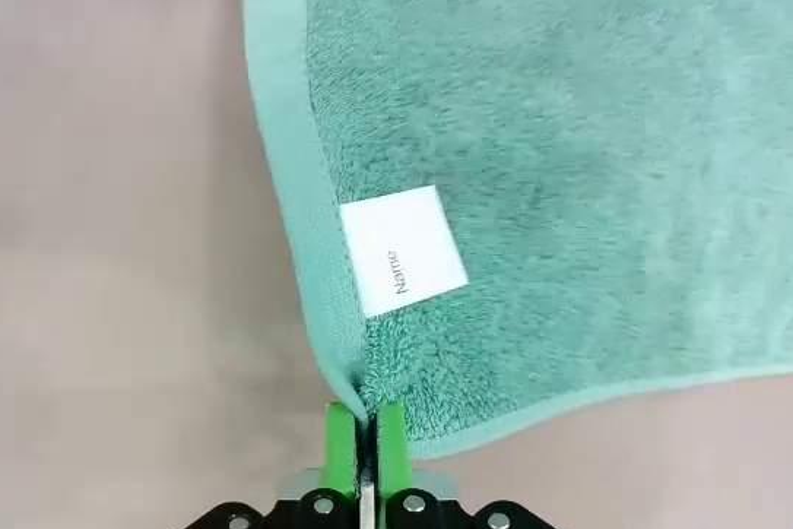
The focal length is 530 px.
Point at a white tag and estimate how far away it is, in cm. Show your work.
Location: (403, 250)
Opposite edges: (391, 194), (416, 301)
Size in the image = √((416 − 391)² + (301 − 194)²) = 110 px
Actual size ≈ 3.8 cm
Distance = focal length × actual size / size in the image = 530 × 3.8 / 110 = 18.3 cm
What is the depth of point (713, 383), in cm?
22.4
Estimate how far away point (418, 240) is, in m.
0.175
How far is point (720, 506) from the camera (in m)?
0.266
